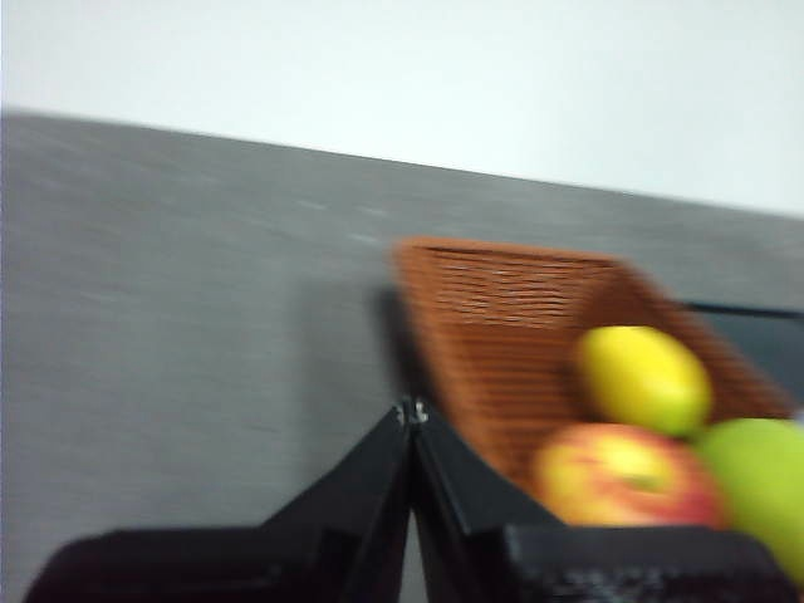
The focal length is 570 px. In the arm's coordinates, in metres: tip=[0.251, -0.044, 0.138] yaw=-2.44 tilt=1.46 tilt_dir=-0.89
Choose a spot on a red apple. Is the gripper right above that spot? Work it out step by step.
Red apple: at (601, 474)
Going straight down, the gripper lands: below the picture
Error right in the picture ≈ 0.084 m
Error up in the picture ≈ 0.053 m
Picture right, in the arm's axes = (cos(yaw), sin(yaw)) = (cos(-2.44), sin(-2.44)) = (-0.764, -0.645)
Picture up, in the arm's axes = (-sin(yaw), cos(yaw)) = (0.645, -0.764)
Move = error right × picture right + error up × picture up = 0.084 × (-0.764, -0.645) + 0.053 × (0.645, -0.764) = (-0.030, -0.095) m
New position = tip + move = (0.251, -0.044) + (-0.030, -0.095) = (0.221, -0.139) m
Length of the move = √((-0.030)² + (-0.095)²) = 0.100 m
Lined up (within 0.02 m)? 0.100 ≥ 0.02, so no
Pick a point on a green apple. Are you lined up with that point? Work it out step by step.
Green apple: at (751, 455)
Going straight down, the gripper lands: below the picture
Error right in the picture ≈ 0.159 m
Error up in the picture ≈ 0.081 m
Picture right, in the arm's axes = (cos(yaw), sin(yaw)) = (cos(-2.44), sin(-2.44)) = (-0.764, -0.645)
Picture up, in the arm's axes = (-sin(yaw), cos(yaw)) = (0.645, -0.764)
Move = error right × picture right + error up × picture up = 0.159 × (-0.764, -0.645) + 0.081 × (0.645, -0.764) = (-0.069, -0.164) m
New position = tip + move = (0.251, -0.044) + (-0.069, -0.164) = (0.182, -0.208) m
Length of the move = √((-0.069)² + (-0.164)²) = 0.178 m
Lined up (within 0.02 m)? 0.178 ≥ 0.02, so no
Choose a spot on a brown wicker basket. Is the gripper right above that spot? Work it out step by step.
Brown wicker basket: at (500, 310)
Going straight down, the gripper lands: below the picture
Error right in the picture ≈ 0.091 m
Error up in the picture ≈ 0.272 m
Picture right, in the arm's axes = (cos(yaw), sin(yaw)) = (cos(-2.44), sin(-2.44)) = (-0.764, -0.645)
Picture up, in the arm's axes = (-sin(yaw), cos(yaw)) = (0.645, -0.764)
Move = error right × picture right + error up × picture up = 0.091 × (-0.764, -0.645) + 0.272 × (0.645, -0.764) = (0.106, -0.267) m
New position = tip + move = (0.251, -0.044) + (0.106, -0.267) = (0.357, -0.311) m
Length of the move = √(0.106² + (-0.267)²) = 0.287 m
Lined up (within 0.02 m)? 0.287 ≥ 0.02, so no
